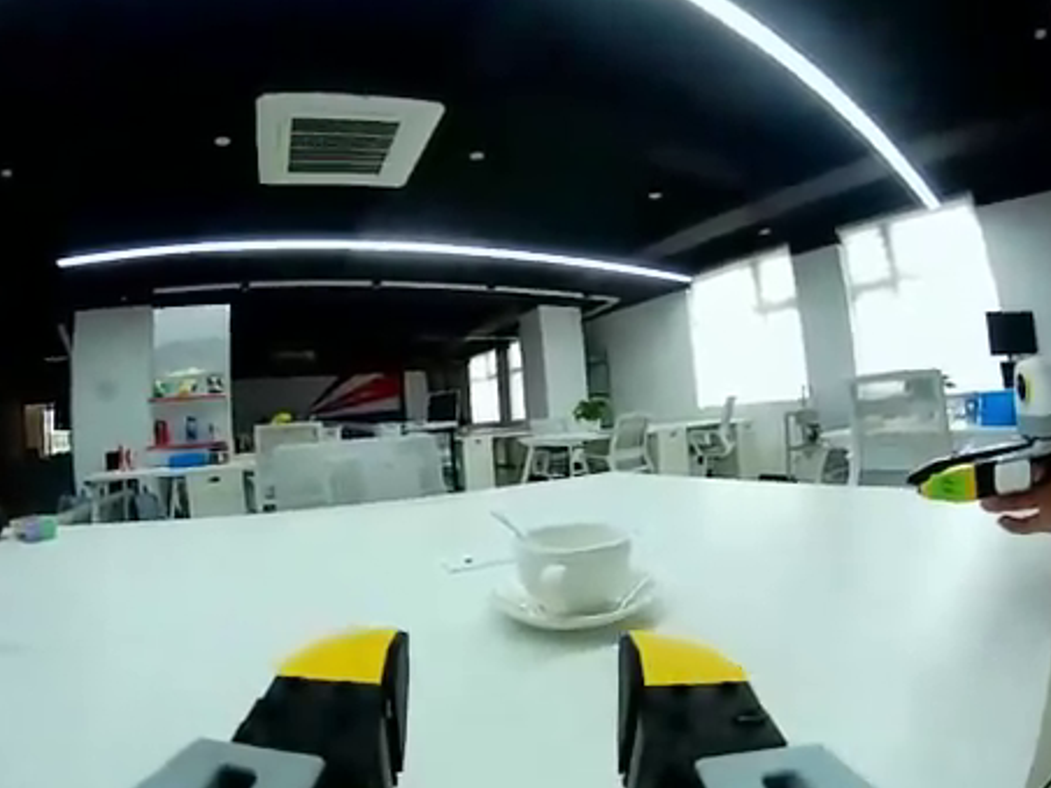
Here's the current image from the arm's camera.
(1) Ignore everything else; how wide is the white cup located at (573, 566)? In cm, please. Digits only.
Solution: 9.2
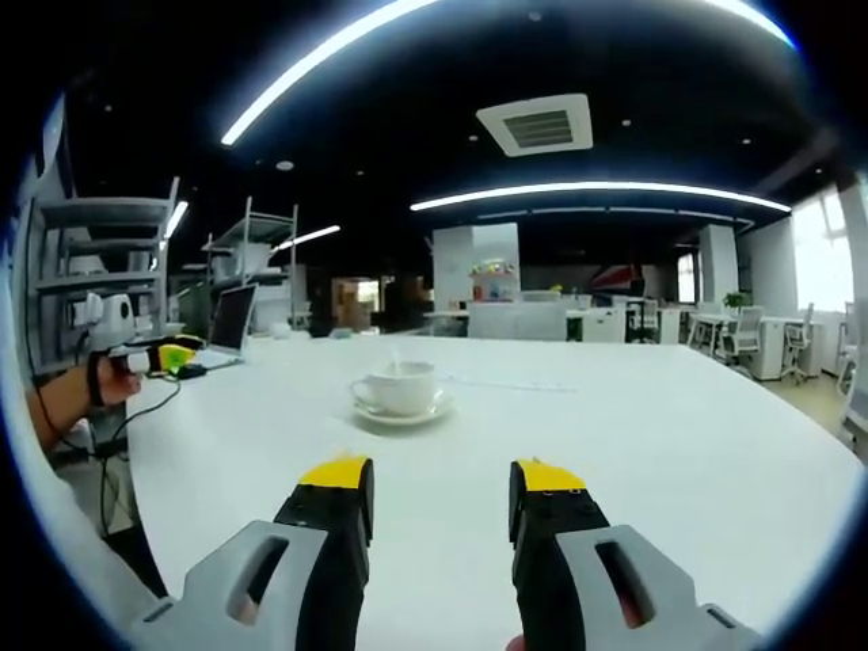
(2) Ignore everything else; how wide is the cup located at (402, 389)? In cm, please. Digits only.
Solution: 11.9
